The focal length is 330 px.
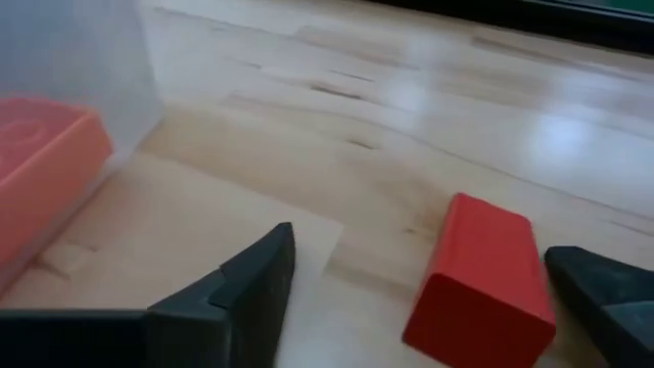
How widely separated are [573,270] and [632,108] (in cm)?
11.2

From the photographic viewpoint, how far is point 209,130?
0.403 feet

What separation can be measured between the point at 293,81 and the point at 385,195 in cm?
7.2

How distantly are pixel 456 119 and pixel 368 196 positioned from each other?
0.188ft

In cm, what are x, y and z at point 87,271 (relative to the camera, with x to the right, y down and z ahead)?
(-6.2, 2.2, 8.4)

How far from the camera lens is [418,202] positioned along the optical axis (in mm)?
106

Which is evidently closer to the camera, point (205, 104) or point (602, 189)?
point (602, 189)

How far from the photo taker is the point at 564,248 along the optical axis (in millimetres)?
89

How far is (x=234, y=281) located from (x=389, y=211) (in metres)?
0.054

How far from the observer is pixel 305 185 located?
0.109 meters

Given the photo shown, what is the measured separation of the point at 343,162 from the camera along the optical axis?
4.57 inches

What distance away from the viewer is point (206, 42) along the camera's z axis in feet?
0.548

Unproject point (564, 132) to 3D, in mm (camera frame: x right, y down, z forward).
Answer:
(94, -21, 132)

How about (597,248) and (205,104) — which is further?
(205,104)

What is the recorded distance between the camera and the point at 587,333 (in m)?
0.075

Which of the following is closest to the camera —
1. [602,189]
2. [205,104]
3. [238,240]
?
[238,240]

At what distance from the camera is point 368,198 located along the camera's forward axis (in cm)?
10.6

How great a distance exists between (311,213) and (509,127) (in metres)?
0.090

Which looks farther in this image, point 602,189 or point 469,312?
point 602,189

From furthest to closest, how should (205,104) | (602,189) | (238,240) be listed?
1. (205,104)
2. (602,189)
3. (238,240)

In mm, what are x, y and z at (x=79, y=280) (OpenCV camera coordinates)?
(-63, 24, 83)

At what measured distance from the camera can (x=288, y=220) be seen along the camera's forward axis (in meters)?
0.099
